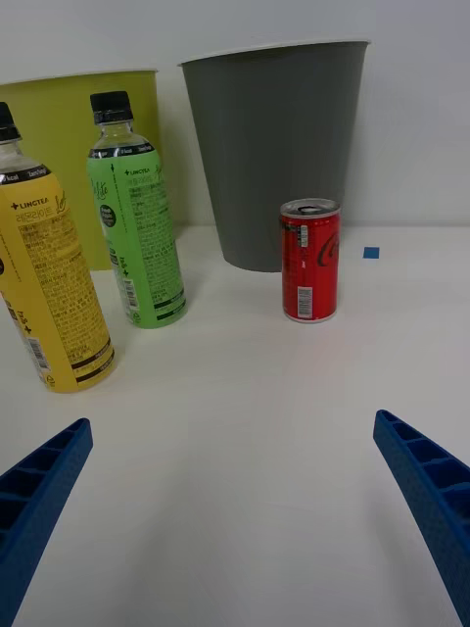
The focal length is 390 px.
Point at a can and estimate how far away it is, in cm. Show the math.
Location: (309, 261)
Opposite edges: (310, 199), (310, 321)
Apparent span = 321 - 199 = 122 px
Actual span ≈ 11.2 cm
Depth = focal length * actual span / apparent span = 390 * 11.2 / 122 = 35.8 cm
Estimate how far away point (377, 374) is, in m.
0.29
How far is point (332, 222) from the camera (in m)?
0.32
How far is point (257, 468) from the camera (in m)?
0.23
